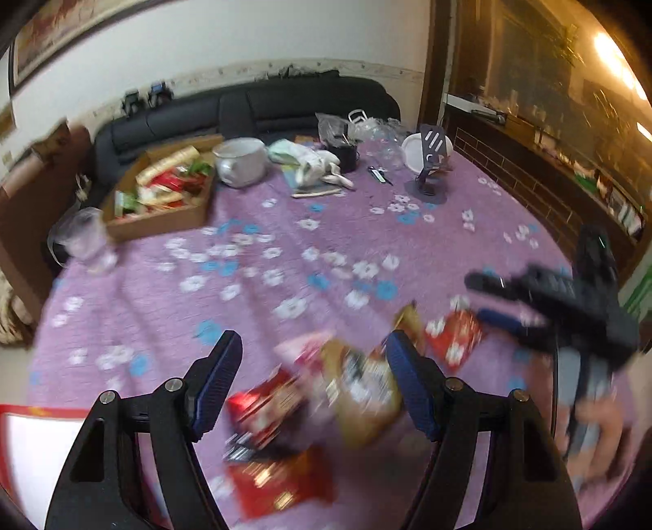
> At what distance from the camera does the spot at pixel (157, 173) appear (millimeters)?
401
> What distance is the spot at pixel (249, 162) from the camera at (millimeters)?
364
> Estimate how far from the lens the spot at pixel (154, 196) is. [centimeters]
35.0
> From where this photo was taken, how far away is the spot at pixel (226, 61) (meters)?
1.009
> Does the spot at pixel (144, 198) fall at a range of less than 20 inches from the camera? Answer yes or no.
yes
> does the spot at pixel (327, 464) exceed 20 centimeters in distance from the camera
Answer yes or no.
no
